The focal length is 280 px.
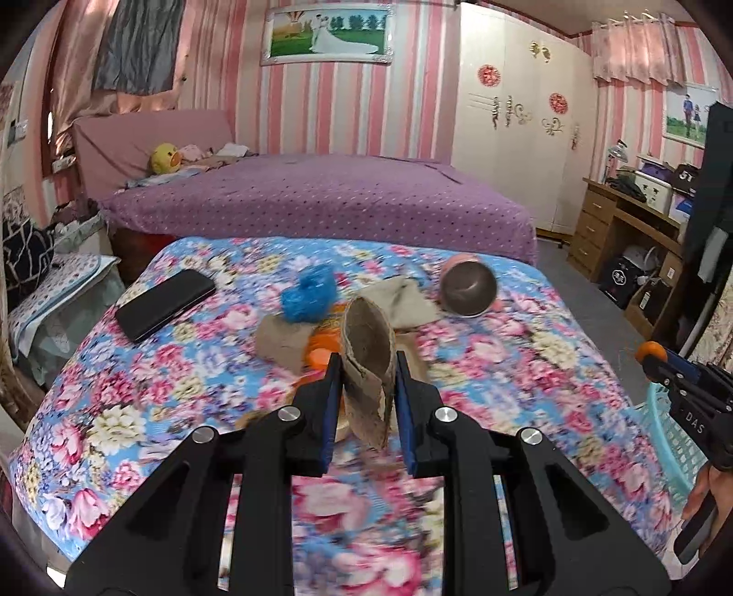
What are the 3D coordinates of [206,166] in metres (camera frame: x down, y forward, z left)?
(-0.893, 1.637, 1.132)

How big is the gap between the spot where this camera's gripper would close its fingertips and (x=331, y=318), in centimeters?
20.8

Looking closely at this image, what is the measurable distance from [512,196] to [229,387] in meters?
2.672

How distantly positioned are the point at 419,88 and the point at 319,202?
7.440 feet

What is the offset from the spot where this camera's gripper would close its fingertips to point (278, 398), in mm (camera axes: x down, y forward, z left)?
(60, 103, 78)

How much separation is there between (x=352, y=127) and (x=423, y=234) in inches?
82.96

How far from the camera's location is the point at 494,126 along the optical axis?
6.347ft

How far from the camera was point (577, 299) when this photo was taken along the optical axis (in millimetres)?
1437

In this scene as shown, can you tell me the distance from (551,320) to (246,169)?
171.9 centimetres

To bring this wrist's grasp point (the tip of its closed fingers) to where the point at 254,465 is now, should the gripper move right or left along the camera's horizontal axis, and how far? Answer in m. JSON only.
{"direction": "left", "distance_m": 0.026}

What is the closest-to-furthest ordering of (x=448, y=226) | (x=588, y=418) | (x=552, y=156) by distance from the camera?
(x=588, y=418) < (x=448, y=226) < (x=552, y=156)

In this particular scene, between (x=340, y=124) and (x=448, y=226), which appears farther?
(x=340, y=124)

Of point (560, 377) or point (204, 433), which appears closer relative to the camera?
point (204, 433)

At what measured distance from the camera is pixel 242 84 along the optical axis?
2.180 m

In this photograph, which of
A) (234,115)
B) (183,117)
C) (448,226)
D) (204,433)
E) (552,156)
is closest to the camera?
(204,433)

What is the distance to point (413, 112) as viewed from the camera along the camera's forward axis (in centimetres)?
241.9

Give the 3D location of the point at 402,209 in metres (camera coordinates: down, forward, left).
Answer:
(-0.296, 0.980, -0.132)

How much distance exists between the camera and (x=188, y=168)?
1547mm

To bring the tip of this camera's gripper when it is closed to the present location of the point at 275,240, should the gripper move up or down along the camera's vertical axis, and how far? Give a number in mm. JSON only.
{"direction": "up", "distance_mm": 130}

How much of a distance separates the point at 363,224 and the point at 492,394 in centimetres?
84.0

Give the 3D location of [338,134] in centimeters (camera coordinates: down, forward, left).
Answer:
(-159.5, 255.3, 28.0)

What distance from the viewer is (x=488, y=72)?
1677mm

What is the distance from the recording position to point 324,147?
262.2 centimetres

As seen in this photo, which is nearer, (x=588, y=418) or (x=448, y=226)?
(x=588, y=418)

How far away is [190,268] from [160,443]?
0.284 meters

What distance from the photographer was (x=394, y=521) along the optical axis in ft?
0.473

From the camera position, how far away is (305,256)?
44.9 cm
